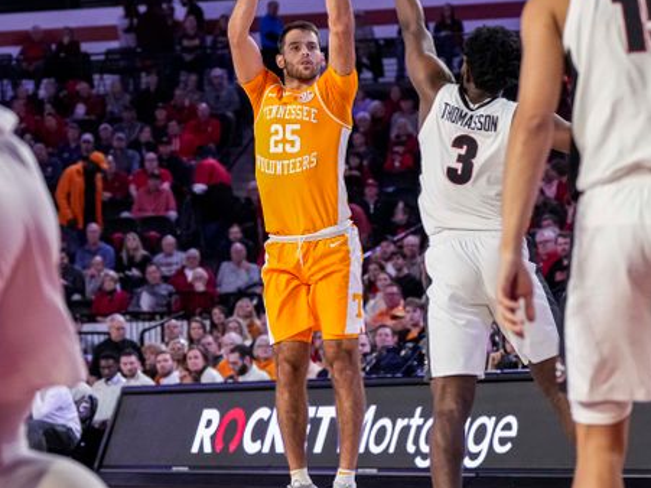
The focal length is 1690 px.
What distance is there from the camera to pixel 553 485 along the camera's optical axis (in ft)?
38.2

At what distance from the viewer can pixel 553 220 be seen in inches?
658

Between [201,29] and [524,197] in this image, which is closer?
[524,197]

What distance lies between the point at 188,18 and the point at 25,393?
22861 millimetres

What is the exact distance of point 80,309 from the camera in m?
19.5

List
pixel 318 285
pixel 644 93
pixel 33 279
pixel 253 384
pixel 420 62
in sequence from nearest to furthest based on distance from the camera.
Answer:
pixel 33 279, pixel 644 93, pixel 420 62, pixel 318 285, pixel 253 384

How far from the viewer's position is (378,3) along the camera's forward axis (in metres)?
26.8

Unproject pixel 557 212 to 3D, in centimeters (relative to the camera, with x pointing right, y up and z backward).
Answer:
(237, 32, -1714)

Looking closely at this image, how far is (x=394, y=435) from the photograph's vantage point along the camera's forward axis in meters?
12.9

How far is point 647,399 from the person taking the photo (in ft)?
14.9

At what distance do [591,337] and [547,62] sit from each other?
30.0 inches

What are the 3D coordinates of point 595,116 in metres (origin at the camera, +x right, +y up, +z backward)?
(0.73, 0.35, -4.56)

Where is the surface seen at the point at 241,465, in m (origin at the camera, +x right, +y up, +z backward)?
(-0.68, -1.80, -13.85)

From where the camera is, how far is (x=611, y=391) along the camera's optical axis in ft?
14.8

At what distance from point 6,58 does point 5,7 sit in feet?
18.5

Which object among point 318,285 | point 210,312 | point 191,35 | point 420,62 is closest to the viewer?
point 420,62

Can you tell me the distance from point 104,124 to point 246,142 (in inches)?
91.5

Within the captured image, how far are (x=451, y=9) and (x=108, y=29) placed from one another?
6.63 m

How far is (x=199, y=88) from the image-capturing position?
84.3 ft

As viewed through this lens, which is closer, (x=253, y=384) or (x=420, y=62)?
(x=420, y=62)

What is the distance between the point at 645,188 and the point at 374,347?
10.9 m

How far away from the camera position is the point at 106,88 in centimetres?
2707

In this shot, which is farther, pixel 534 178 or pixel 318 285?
pixel 318 285
